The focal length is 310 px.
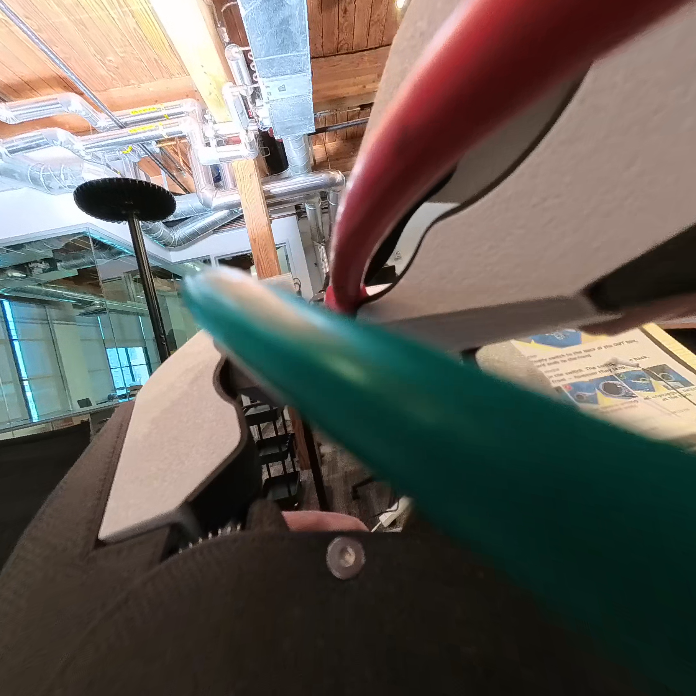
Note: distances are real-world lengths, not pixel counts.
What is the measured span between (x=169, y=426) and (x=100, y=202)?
186.6 centimetres

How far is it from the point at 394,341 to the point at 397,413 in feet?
0.045

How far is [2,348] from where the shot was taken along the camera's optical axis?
4.648 metres

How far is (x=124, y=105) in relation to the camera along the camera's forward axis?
102.20 inches

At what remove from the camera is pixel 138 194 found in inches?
56.30

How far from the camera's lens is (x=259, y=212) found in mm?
2585

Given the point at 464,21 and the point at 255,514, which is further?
the point at 255,514

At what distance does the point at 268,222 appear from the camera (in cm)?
261.8

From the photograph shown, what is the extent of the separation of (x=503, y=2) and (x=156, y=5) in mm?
2486

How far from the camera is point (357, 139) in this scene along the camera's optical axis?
12.514 feet

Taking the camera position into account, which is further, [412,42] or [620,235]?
[412,42]

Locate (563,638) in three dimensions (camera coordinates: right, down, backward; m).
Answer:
(0.029, 0.039, -0.042)

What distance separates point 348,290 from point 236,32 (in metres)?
3.325

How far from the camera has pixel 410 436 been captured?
36 mm

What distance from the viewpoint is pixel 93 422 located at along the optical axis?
4.355 meters

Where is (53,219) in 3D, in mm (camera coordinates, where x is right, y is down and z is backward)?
(-2420, -1058, -2524)

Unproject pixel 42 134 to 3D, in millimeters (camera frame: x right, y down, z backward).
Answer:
(-2130, -1491, -2130)

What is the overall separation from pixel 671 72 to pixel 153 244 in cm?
427.1

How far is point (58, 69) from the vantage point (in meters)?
2.299
